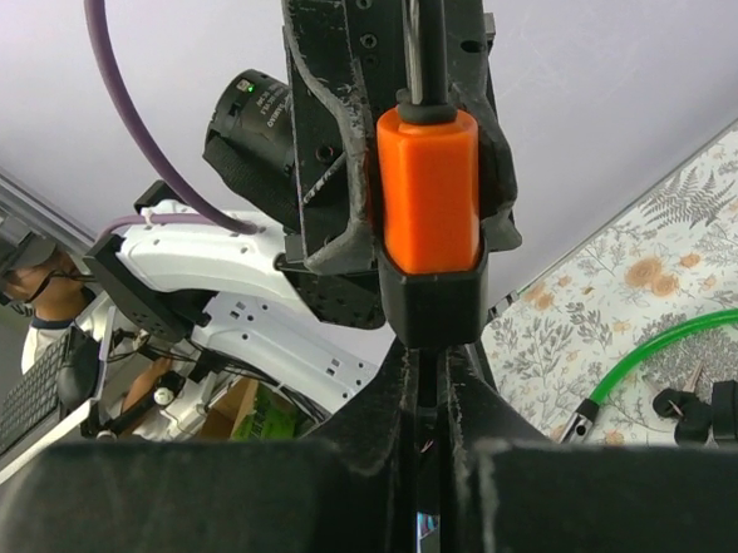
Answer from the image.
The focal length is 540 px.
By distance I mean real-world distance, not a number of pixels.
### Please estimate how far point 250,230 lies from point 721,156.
0.584 m

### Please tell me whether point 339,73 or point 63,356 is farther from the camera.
point 63,356

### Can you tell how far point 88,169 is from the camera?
0.762 m

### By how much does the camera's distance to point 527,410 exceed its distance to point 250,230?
0.225 m

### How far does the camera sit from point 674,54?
0.682 m

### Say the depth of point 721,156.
0.624 m

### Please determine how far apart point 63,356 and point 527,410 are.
0.641 m

